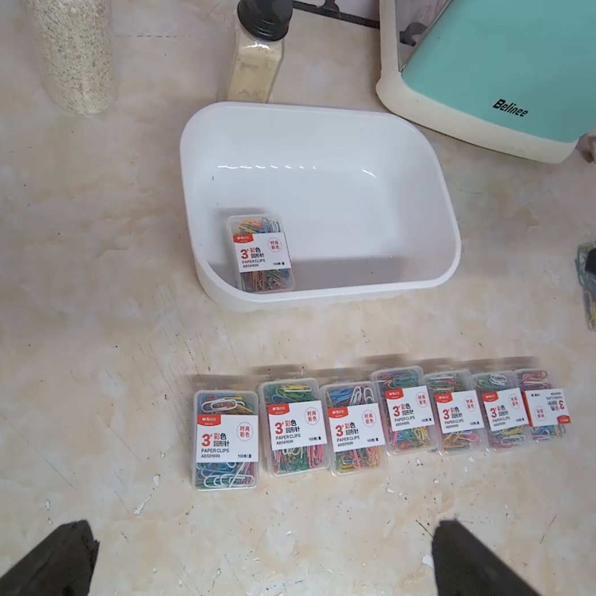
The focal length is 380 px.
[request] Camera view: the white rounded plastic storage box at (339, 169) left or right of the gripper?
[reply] To grasp the white rounded plastic storage box at (339, 169), the jaws have to slide right.
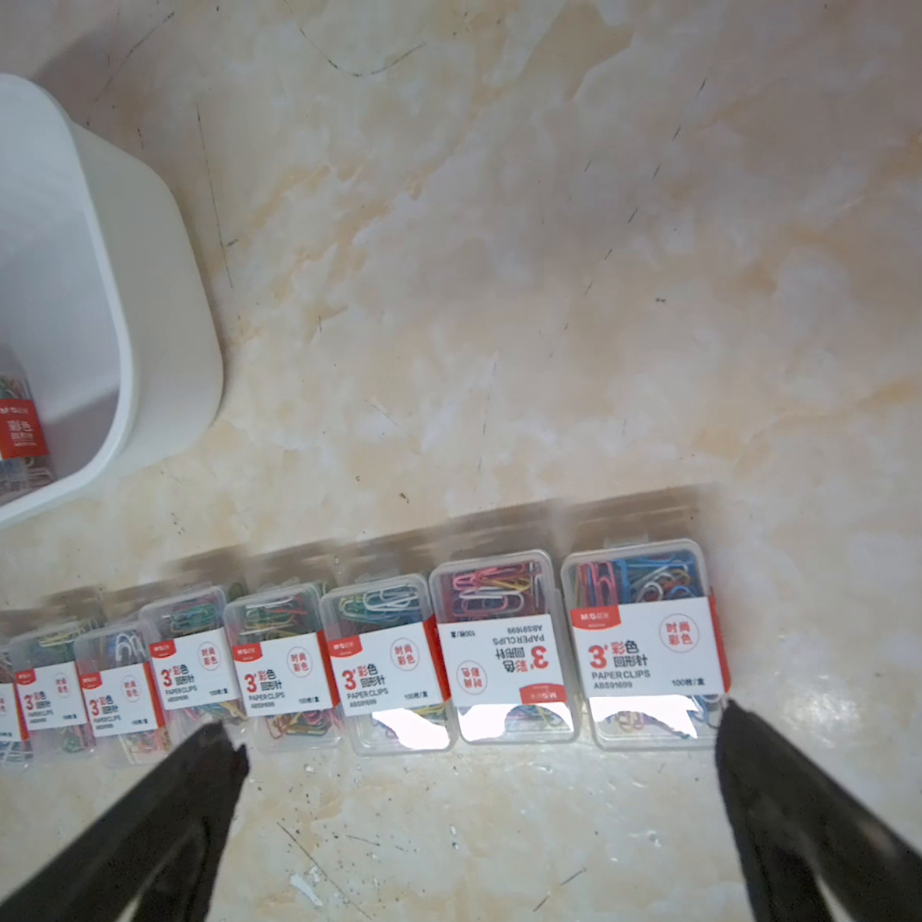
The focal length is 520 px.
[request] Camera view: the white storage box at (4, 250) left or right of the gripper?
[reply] To grasp the white storage box at (4, 250), the jaws have to slide left.
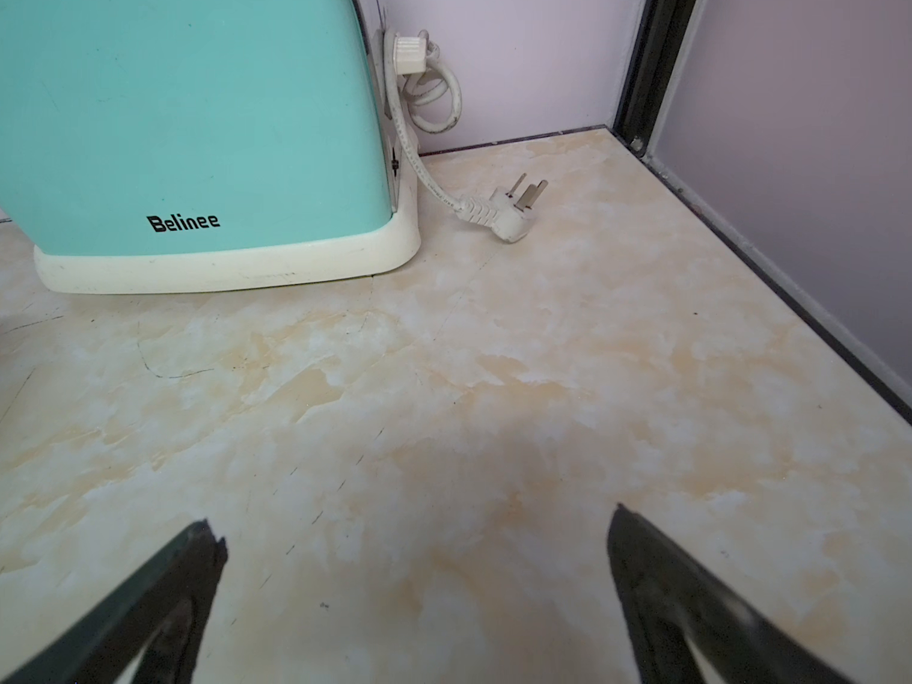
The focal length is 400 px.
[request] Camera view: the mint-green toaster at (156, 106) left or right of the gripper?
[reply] To grasp the mint-green toaster at (156, 106), the jaws have to slide left.
